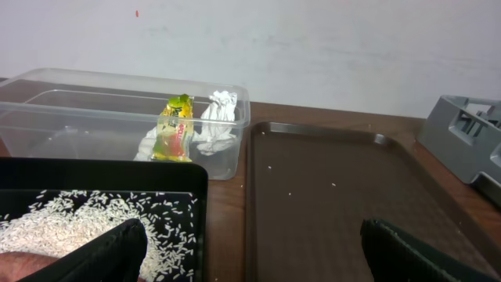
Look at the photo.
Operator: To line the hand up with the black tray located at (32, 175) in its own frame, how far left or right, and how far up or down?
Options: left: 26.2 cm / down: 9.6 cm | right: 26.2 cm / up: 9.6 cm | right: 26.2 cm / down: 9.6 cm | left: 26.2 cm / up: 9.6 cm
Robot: left: 26.2 cm / down: 9.6 cm
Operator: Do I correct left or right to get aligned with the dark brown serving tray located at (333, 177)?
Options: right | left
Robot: right
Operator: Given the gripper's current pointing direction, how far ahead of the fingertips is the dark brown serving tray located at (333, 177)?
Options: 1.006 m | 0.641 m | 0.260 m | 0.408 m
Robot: 0.260 m
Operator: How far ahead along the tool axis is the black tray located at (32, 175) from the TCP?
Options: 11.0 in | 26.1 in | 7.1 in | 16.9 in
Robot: 7.1 in
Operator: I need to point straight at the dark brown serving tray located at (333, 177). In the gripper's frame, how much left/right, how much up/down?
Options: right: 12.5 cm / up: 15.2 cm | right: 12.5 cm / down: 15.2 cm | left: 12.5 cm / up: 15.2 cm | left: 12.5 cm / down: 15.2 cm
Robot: right: 12.5 cm / down: 15.2 cm
